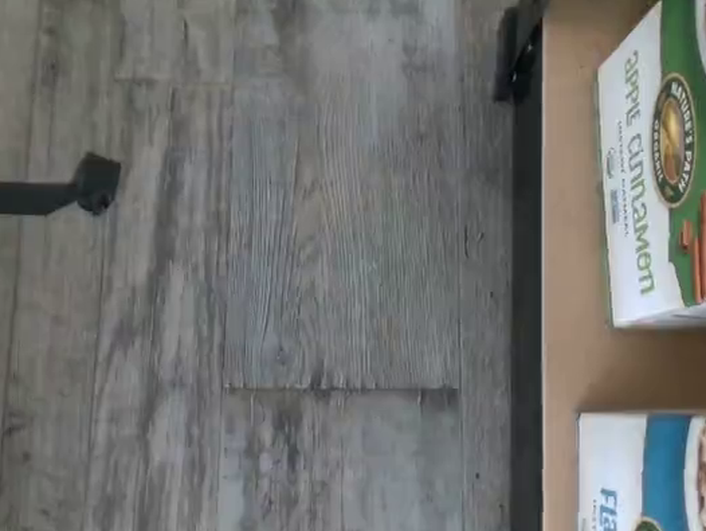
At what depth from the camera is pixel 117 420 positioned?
1.450 feet

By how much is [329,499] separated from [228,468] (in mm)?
57

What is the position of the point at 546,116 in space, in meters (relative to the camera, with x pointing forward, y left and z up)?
(0.397, -0.095, 0.073)

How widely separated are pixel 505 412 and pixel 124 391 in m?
0.21

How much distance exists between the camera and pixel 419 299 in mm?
458

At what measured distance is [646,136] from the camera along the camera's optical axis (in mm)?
331

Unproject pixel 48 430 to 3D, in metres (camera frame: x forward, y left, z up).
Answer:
(0.441, 0.164, -0.089)

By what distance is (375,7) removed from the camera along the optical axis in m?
0.49

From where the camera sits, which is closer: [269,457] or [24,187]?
[269,457]

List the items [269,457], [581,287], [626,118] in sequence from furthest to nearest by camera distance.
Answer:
[269,457] > [581,287] > [626,118]

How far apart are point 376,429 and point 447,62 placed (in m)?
0.22

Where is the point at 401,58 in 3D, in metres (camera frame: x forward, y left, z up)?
(0.487, -0.029, 0.123)

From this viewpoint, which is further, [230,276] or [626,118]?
[230,276]

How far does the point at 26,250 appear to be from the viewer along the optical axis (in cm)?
46.1

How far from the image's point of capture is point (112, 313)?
45.4 centimetres

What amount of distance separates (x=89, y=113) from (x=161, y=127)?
43 millimetres

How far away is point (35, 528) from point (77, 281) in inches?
5.25

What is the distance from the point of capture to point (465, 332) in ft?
1.49

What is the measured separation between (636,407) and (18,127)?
37.0 centimetres

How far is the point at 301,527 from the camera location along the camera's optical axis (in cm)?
43.2

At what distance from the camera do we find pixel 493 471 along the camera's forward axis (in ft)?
1.44

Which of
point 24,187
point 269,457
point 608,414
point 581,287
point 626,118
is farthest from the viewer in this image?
point 24,187

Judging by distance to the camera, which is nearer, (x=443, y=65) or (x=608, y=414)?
(x=608, y=414)
